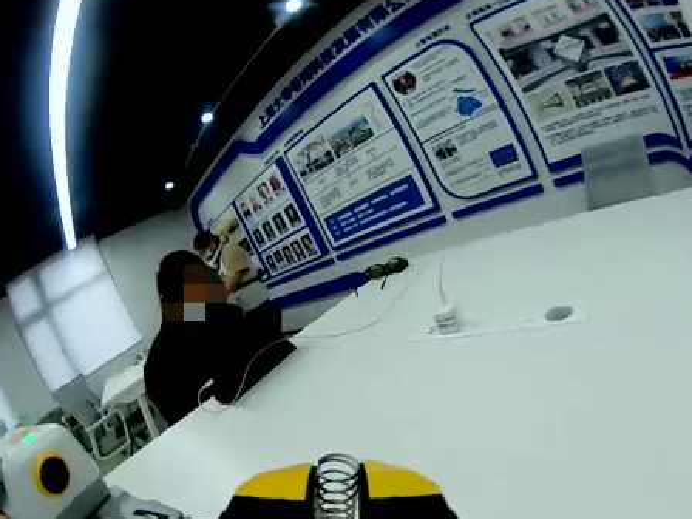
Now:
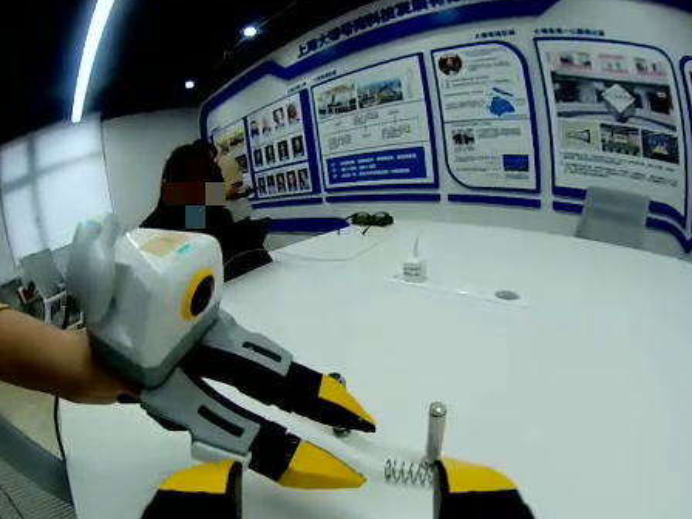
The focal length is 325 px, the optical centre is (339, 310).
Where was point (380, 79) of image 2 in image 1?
[346, 122]
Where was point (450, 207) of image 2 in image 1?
[459, 225]
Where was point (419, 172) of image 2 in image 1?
[416, 200]
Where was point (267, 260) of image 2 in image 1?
[290, 349]
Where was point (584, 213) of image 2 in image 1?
[587, 179]
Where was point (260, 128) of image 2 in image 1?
[251, 209]
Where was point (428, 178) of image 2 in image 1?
[427, 203]
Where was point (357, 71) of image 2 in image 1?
[322, 122]
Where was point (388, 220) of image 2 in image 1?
[403, 263]
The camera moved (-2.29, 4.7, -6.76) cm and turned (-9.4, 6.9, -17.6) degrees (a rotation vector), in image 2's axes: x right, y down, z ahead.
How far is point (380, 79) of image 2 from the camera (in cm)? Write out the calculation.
Same point in image 1: (346, 122)
Lens distortion: too large to triangulate
Depth: about 208.3 cm
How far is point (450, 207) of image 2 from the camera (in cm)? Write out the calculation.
Same point in image 1: (459, 225)
Lens distortion: too large to triangulate
Depth: about 223.1 cm
